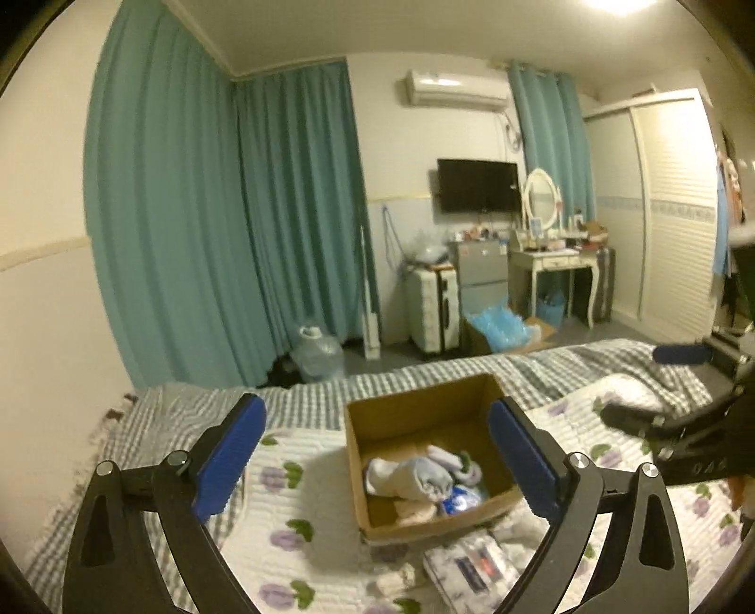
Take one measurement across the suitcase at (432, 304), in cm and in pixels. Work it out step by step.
True span: about 57.5 cm
Edge pixels: (431, 271), (434, 353)
Apparent span = sqrt((434 - 431)^2 + (353 - 271)^2) = 82 px
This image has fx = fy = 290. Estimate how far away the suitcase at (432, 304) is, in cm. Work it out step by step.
Distance = focal length * true span / apparent span = 290 * 57.5 / 82 = 203.4 cm
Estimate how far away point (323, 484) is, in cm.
38.3
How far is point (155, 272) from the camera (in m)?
0.881
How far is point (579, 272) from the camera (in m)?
2.148
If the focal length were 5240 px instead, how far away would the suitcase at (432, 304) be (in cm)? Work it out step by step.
Distance = focal length * true span / apparent span = 5240 * 57.5 / 82 = 3674.4 cm
